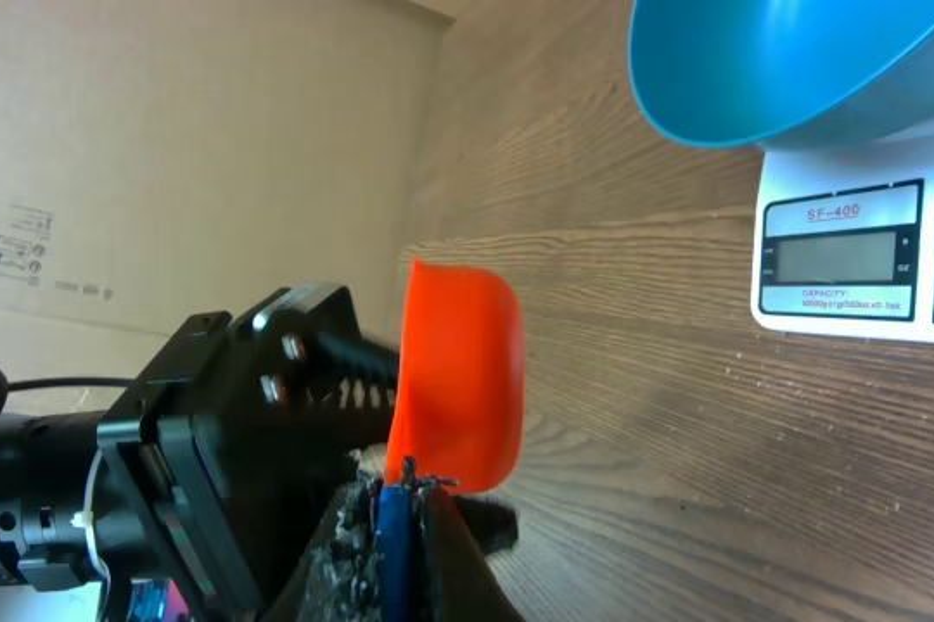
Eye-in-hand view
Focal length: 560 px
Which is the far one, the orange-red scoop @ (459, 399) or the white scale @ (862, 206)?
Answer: The white scale
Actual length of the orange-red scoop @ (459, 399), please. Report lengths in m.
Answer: 0.050 metres
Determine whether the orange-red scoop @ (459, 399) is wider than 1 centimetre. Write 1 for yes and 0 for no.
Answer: 1
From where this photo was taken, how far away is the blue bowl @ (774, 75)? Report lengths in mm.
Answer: 265 millimetres
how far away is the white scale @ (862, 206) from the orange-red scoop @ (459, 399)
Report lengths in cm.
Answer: 22.2 centimetres
